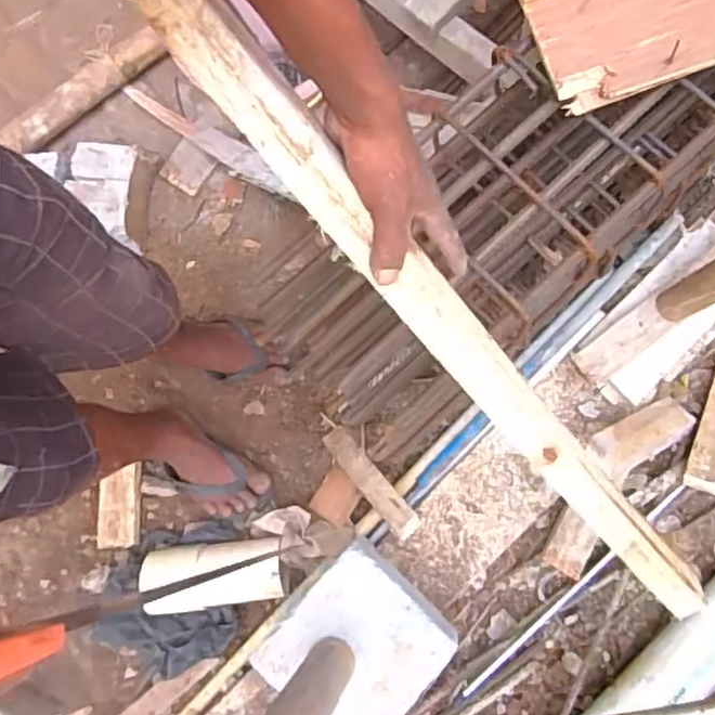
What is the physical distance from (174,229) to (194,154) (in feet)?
0.45

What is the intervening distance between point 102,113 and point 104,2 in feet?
0.82

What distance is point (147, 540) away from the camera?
114.9cm

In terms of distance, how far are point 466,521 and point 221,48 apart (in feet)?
2.60

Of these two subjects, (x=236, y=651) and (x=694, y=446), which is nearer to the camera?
(x=694, y=446)

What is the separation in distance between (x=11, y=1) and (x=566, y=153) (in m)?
1.14

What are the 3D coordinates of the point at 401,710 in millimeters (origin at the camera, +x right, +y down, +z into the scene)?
(60, 445, 915)

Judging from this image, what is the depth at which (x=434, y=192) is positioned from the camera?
46.6cm

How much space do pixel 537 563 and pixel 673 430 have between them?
0.901 ft

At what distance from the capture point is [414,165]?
43.3 cm

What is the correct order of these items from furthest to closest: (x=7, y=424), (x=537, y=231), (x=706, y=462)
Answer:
(x=706, y=462) → (x=537, y=231) → (x=7, y=424)

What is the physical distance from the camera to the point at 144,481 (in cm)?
115.8

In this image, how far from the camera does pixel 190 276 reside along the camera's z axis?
3.968 feet

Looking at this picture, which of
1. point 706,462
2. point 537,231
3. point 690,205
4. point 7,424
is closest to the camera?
point 7,424

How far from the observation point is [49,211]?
0.57 metres

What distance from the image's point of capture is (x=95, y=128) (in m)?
1.25

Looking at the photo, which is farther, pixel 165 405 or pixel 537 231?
pixel 165 405

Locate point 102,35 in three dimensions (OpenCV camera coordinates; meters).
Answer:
(-0.462, -0.590, 1.244)

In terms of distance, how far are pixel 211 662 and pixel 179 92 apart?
0.96 meters

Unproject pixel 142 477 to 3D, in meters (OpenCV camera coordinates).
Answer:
(-0.342, 0.188, 1.162)

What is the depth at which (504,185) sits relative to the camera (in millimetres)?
748

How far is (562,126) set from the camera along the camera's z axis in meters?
0.78
